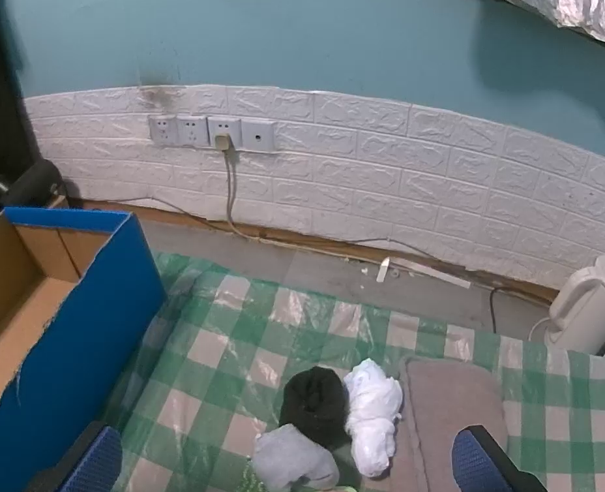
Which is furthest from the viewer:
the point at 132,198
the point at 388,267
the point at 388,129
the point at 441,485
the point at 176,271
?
the point at 132,198

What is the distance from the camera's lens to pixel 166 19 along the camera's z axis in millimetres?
752

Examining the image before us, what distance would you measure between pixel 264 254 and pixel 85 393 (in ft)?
2.456

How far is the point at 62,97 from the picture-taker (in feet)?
3.113

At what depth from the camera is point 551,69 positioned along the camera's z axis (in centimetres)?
59.3

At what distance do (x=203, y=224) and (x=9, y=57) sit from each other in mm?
832

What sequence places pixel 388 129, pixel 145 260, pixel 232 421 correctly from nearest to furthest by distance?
pixel 232 421 → pixel 145 260 → pixel 388 129

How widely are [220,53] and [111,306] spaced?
659mm

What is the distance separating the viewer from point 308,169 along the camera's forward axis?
0.909m

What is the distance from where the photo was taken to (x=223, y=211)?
3.473 feet

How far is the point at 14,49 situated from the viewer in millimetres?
864

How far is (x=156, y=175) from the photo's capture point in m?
1.048

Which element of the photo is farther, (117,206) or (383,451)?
(117,206)

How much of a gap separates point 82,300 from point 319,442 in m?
0.218

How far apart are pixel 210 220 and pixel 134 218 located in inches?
29.83

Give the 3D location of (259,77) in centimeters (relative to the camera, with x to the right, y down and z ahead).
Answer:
(-8.7, -36.0, 80.0)

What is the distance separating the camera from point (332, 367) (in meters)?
0.359

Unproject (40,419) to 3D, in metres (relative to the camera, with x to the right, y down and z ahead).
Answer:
(-0.194, 0.120, 0.230)

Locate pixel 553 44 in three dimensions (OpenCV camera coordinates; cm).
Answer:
(44.9, -38.7, 56.1)

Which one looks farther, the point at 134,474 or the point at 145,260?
the point at 145,260

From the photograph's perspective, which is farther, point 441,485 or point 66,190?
point 66,190

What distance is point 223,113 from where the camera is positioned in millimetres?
876

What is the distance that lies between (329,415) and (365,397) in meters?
0.035
